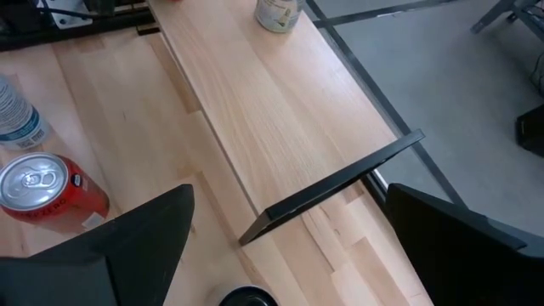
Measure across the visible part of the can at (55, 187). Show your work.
Physical size ≈ 6.7 cm
Edge pixels: (44, 226), (64, 157)
Apparent size = √((64 - 44)² + (226 - 157)²) = 72 px
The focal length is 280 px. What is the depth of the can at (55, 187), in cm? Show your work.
Depth = focal length × physical size / apparent size = 280 × 6.7 / 72 = 26.1 cm
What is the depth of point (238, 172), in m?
0.266
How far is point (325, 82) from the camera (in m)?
0.342
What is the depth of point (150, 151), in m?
0.402
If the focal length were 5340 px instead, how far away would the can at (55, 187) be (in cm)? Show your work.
Depth = focal length × physical size / apparent size = 5340 × 6.7 / 72 = 496.9 cm
